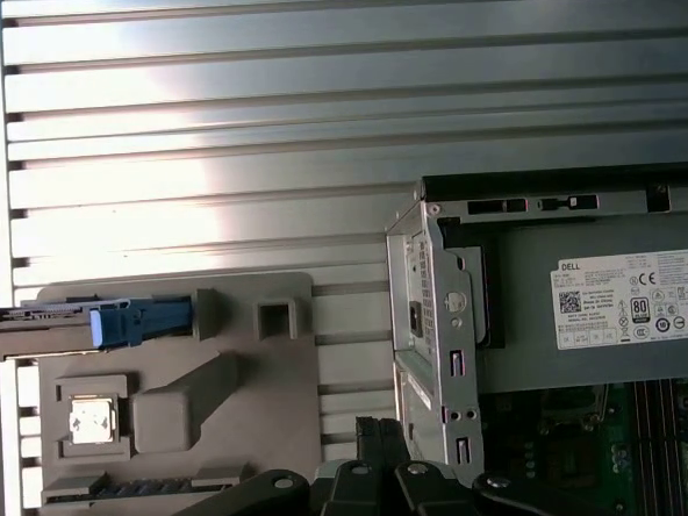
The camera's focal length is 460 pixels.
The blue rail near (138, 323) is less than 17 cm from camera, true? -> no
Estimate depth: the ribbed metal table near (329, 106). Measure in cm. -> 38.1 cm
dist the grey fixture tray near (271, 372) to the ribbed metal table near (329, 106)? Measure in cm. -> 22.2 cm
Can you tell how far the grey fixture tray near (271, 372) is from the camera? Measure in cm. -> 36.5 cm
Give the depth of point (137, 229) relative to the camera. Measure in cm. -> 37.6 cm
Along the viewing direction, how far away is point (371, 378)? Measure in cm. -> 37.0 cm
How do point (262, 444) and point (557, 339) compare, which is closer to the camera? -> point (557, 339)
